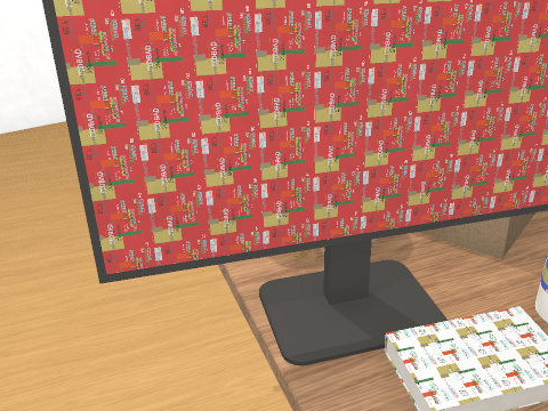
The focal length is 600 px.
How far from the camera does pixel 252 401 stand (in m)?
1.74

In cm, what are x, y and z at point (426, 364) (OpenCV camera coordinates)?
(17.1, 17.9, 65.9)

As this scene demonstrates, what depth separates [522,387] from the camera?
0.62 metres

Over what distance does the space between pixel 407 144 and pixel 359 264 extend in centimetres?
17.3

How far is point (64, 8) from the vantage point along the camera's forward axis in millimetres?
545

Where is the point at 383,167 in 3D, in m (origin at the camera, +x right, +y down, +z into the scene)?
(0.129, -0.045, 0.699)

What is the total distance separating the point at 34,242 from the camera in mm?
2536

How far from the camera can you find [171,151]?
2.063 feet

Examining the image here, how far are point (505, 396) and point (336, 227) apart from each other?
0.878 feet

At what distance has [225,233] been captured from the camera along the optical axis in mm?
689

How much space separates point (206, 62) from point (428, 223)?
1.146 ft

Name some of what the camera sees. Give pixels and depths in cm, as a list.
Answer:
- book (480, 367): 65.2 cm
- monitor (316, 103): 64.2 cm

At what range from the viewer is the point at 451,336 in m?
0.70

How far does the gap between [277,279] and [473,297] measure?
0.27 metres

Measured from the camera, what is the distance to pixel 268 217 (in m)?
0.69
